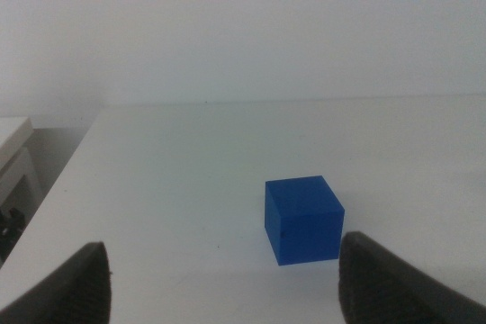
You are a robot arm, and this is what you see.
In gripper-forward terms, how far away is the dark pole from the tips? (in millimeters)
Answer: 319 millimeters
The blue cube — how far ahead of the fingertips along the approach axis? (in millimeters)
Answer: 177 millimeters
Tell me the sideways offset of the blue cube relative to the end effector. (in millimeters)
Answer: right 64 millimeters
